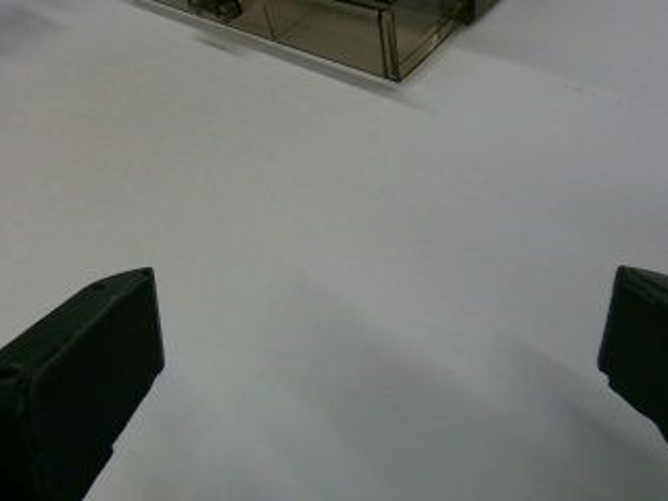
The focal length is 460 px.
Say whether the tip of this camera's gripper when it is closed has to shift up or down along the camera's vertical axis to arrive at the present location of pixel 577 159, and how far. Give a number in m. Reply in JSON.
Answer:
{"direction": "up", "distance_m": 0.037}

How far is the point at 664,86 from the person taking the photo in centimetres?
16.3

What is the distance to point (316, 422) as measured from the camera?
119 mm

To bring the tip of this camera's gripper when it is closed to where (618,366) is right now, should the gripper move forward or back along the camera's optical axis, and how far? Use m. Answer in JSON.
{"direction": "back", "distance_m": 0.030}

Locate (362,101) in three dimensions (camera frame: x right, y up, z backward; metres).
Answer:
(0.012, 0.063, -0.193)

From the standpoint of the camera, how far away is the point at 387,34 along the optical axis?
0.600ft

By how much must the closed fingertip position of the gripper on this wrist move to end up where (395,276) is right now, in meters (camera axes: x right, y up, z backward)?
(0.009, -0.002, -0.028)

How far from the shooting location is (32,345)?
62 mm

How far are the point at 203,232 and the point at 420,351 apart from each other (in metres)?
0.090

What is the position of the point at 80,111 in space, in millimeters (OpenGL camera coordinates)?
(-131, 72, -233)

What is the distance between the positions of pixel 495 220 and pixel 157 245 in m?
0.119

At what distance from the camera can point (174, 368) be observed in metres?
0.137

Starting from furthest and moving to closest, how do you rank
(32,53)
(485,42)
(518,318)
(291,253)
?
(32,53)
(485,42)
(291,253)
(518,318)

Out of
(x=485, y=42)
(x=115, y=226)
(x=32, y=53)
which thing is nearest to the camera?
(x=115, y=226)

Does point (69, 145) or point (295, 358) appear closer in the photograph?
point (295, 358)

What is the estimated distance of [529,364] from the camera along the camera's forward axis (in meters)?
0.117

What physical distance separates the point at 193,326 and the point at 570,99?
0.520ft

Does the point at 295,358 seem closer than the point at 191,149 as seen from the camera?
Yes

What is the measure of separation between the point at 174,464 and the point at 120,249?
85 millimetres

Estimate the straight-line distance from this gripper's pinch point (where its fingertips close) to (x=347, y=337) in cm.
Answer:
2.7

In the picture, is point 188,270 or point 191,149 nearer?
point 188,270

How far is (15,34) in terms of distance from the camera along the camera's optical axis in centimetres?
30.9

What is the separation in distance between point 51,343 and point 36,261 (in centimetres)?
13.6

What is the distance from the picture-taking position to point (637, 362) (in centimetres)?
7.8

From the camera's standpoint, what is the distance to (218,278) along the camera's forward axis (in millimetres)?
153

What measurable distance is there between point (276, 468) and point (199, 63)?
20.4 cm

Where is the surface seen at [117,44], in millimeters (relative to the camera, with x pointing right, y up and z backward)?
(-129, 123, -270)
